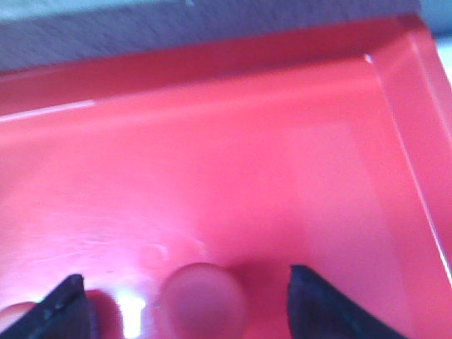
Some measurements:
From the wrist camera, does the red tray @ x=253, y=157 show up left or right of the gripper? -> I'd say right.
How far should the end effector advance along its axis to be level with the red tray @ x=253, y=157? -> 152 millimetres forward.
